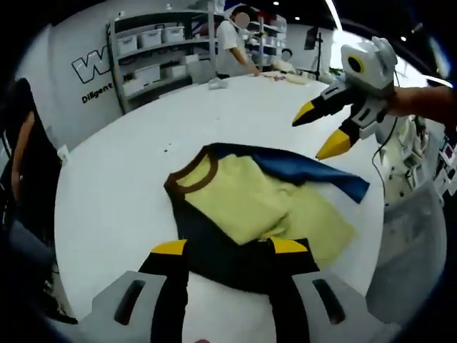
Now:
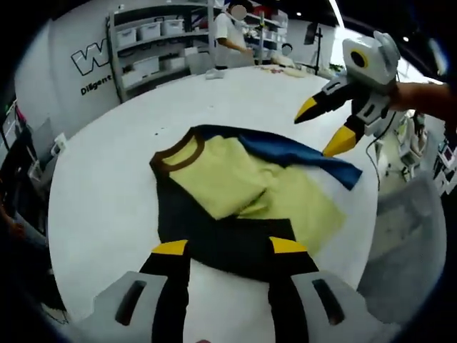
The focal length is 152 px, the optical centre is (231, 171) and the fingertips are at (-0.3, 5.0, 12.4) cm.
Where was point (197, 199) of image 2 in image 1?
[218, 225]
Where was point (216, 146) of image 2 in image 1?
[229, 165]
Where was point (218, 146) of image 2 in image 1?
[231, 165]
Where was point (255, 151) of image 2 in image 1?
[270, 171]
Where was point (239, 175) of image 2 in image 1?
[259, 199]
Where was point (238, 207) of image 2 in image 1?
[260, 232]
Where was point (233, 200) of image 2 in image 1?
[255, 225]
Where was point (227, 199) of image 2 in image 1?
[248, 224]
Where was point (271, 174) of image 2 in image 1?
[286, 194]
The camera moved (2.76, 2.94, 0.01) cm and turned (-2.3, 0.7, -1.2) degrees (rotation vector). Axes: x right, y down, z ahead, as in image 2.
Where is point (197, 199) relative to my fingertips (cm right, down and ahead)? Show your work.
Match in image 1: (218, 225)
Lens distortion: small
Without the rotation = (218, 225) rotated by (2.3, -0.7, 1.2) degrees = (215, 218)
Shift in y = 218 - 199 = 19 px
Pixels from centre = 218 - 171 = 47 px
Depth = (focal length * move down - pixels from centre * move ahead) / shift = (152 * 2.94 - 47 * 0.01) / 19 = (446.88 - 0.47) / 19 = 446.41 / 19 = 23.5 cm
Right of the camera: about -5.4 cm
Down from the camera: about 4.5 cm
From the fingertips = (right, down, depth) - fingertips = (-5.4, 4.5, 23.5) - (-0.3, 5.0, 12.4) = (-5.1, -0.5, 11.1) cm
Would closing now pinch that exact spot? no
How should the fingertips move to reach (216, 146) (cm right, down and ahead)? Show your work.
Match in image 1: (229, 165)
Lens distortion: small
Without the rotation = (229, 165) rotated by (2.3, -0.7, 1.2) degrees = (227, 159)
Shift in y = 159 - 146 = 13 px
Pixels from centre = 159 - 171 = -12 px
Depth = (focal length * move down - pixels from centre * move ahead) / shift = (152 * 2.94 - (-12) * 0.01) / 13 = (446.88 - (-0.12)) / 13 = 447 / 13 = 34.4 cm
Right of the camera = (x - centre x) * depth / focal length = (216 - 231) * 34.4 / 152 = -3.4 cm
Down from the camera = (y - centre y) * depth / focal length = (146 - 171) * 34.4 / 152 = -5.7 cm
From the fingertips = (right, down, depth) - fingertips = (-3.4, -5.7, 34.4) - (-0.3, 5.0, 12.4) = (-3.1, -10.7, 22.0) cm
Would closing now pinch that exact spot? no
